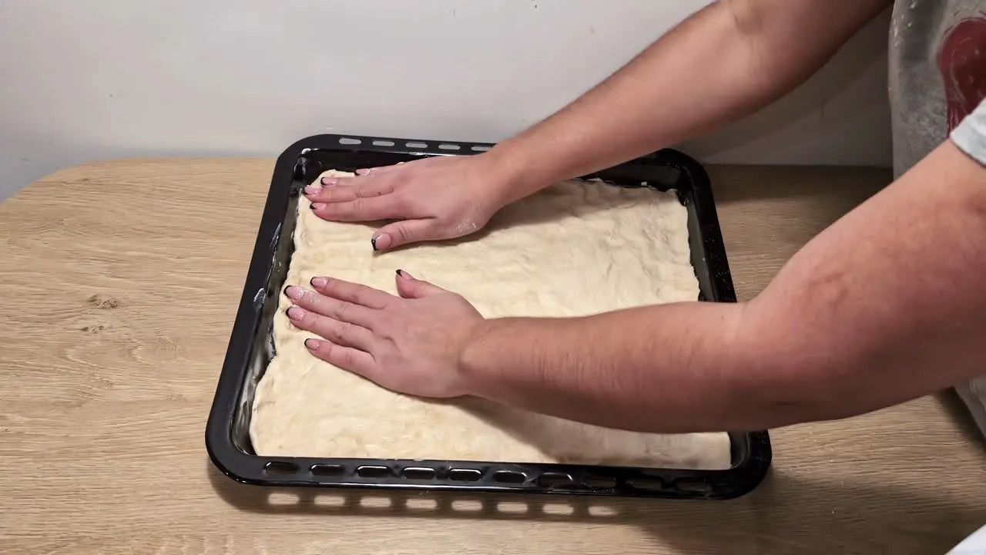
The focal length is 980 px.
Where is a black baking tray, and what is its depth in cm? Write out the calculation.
Pixel: (450, 474)
Edges: (233, 332), (765, 435)
Size in pixels = sqrt((765 - 233)^2 + (435 - 332)^2) = 542 px
Real size: about 42.8 cm
Depth = focal length * real size / size in pixels = 980 * 42.8 / 542 = 77.4 cm
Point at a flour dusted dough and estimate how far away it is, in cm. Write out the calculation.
Pixel: (499, 281)
Edges: (254, 400), (692, 270)
Size in pixels = sqrt((692 - 254)^2 + (400 - 270)^2) = 457 px
Real size: about 40.1 cm
Depth = focal length * real size / size in pixels = 980 * 40.1 / 457 = 86.0 cm
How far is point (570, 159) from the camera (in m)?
0.87
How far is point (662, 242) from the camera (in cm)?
90.8
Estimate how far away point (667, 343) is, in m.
0.62
